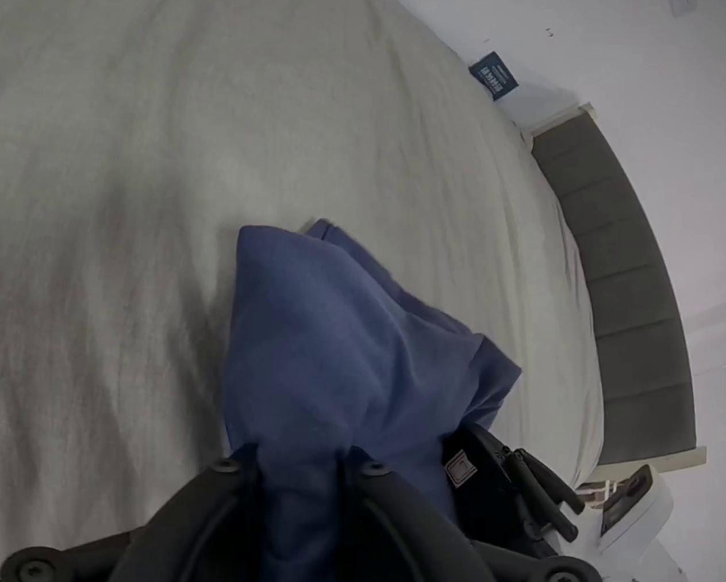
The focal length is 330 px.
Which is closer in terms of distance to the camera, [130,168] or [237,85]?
[130,168]

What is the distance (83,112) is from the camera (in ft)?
0.30

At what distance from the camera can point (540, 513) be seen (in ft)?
0.45

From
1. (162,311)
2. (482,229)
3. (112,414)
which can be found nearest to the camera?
(112,414)

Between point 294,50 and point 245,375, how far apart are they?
0.24 m

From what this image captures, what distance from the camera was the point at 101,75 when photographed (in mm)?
99

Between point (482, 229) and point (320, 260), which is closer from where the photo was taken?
point (320, 260)

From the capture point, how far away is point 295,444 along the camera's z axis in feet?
0.32

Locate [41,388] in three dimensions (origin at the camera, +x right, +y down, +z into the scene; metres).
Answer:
(-0.102, 0.031, 0.066)

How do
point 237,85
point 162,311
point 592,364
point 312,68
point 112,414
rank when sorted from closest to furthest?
point 112,414 < point 162,311 < point 237,85 < point 312,68 < point 592,364

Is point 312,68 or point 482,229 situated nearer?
point 312,68

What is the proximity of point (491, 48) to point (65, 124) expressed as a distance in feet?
4.04

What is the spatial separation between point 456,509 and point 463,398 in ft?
0.24

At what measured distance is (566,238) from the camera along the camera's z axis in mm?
815

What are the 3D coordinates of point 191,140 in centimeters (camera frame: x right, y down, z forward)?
(-7.9, -7.3, 13.1)

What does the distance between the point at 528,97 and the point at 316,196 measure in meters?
1.29

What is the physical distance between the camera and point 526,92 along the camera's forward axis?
1018 mm

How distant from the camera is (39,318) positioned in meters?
0.07

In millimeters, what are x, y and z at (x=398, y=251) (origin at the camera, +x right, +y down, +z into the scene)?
(25, -28, 230)

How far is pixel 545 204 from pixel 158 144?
90.1cm

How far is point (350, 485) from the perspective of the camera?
0.08 metres

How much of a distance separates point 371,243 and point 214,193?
10.4 cm

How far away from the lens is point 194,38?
0.470 ft
